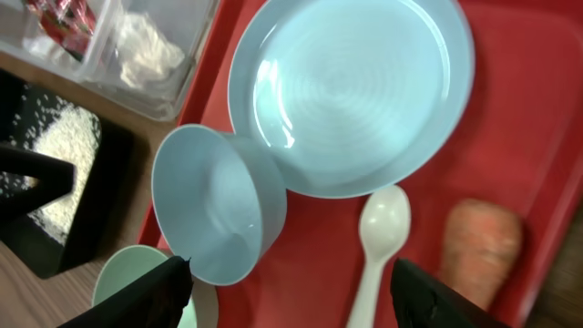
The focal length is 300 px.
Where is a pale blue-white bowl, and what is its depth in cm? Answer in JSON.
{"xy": [351, 78], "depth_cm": 23.8}
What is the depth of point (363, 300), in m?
0.21
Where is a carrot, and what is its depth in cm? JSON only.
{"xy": [483, 238], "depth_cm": 16.3}
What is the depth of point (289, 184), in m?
0.24
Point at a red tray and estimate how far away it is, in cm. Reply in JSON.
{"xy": [506, 162], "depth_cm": 19.4}
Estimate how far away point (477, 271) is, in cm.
16.6
